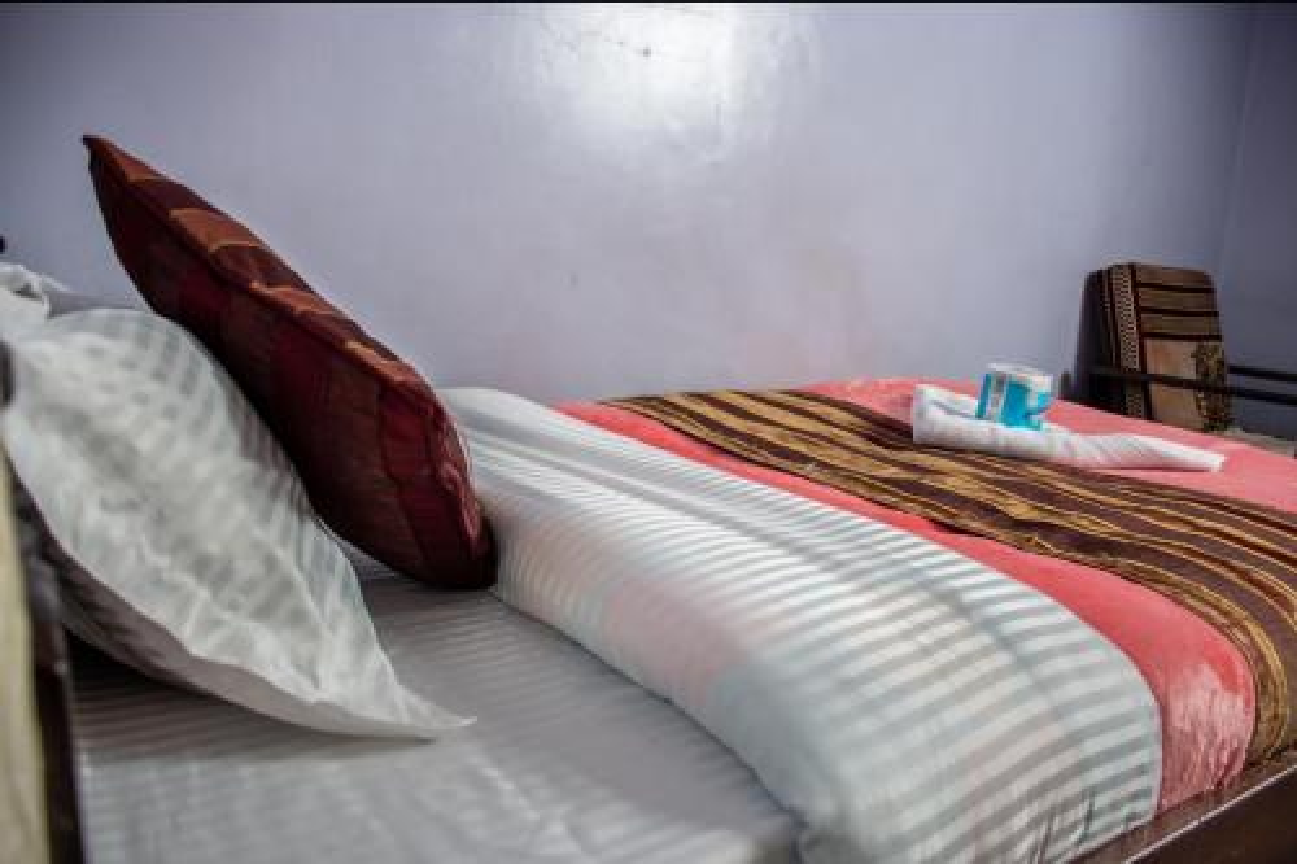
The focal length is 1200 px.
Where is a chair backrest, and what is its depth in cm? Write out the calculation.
Position in the image: (1163, 341)
Opposite edges: (1132, 263), (1199, 429)
Apparent size = sqrt((1199 - 1132)^2 + (429 - 263)^2) = 179 px
Actual size ≈ 36.6 cm
Distance from the camera = focal length * actual size / apparent size = 1200 * 36.6 / 179 = 245.4 cm
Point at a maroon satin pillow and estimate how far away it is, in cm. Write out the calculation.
Position in the image: (304, 377)
Opposite edges: (86, 138), (491, 579)
Apparent size = sqrt((491 - 86)^2 + (579 - 138)^2) = 599 px
Actual size ≈ 47.3 cm
Distance from the camera = focal length * actual size / apparent size = 1200 * 47.3 / 599 = 94.8 cm
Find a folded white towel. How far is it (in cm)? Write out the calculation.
Position in the image: (1046, 442)
Opposite edges: (914, 416), (1220, 465)
Apparent size = sqrt((1220 - 914)^2 + (465 - 416)^2) = 310 px
Actual size ≈ 41.3 cm
Distance from the camera = focal length * actual size / apparent size = 1200 * 41.3 / 310 = 159.9 cm
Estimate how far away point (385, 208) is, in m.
1.72
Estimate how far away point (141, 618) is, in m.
0.81
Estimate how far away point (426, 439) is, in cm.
92.6
